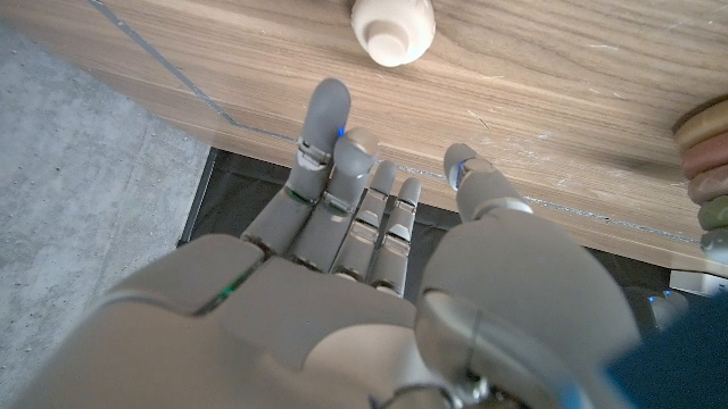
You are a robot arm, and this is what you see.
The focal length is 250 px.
For the point at x=651, y=213 versus the point at x=594, y=243, closer to the camera is the point at x=651, y=213.
Of the two, the point at x=530, y=128 and the point at x=191, y=208, the one nearest the camera is the point at x=530, y=128.
The camera is separated from the point at x=603, y=102 by 18.7 centimetres.
The point at x=604, y=94 has a depth from the camera of 17.9 centimetres.
